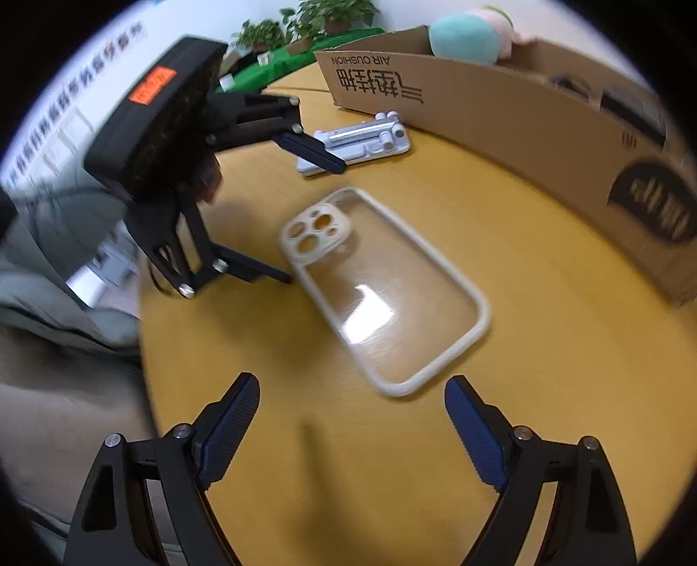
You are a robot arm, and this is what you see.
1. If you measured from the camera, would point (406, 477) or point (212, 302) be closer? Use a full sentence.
In the depth comparison of point (406, 477) and point (212, 302), the closer one is point (406, 477).
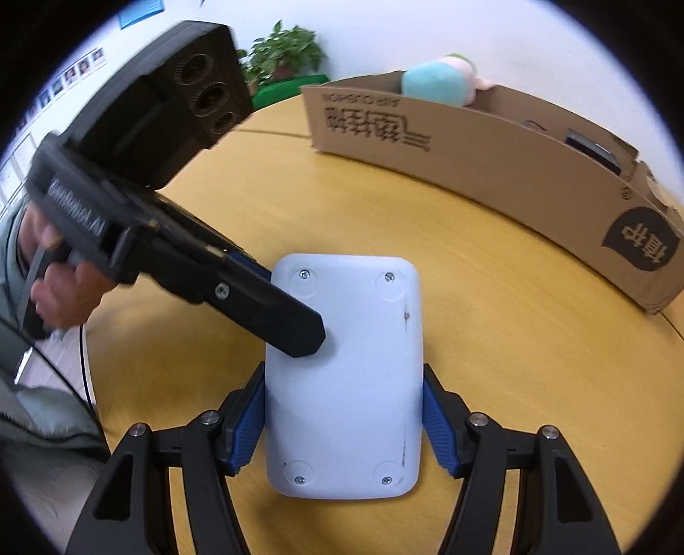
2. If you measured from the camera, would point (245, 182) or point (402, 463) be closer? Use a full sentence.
In the depth comparison of point (245, 182) and point (402, 463), the closer one is point (402, 463).
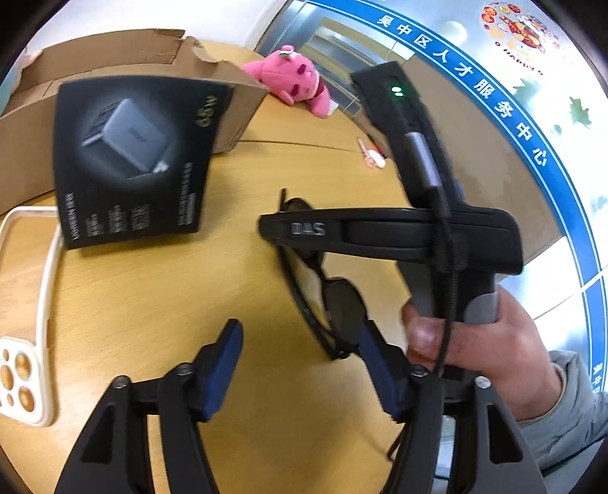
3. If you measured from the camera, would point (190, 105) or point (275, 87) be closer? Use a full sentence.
In the depth comparison of point (190, 105) and point (275, 87), the closer one is point (190, 105).
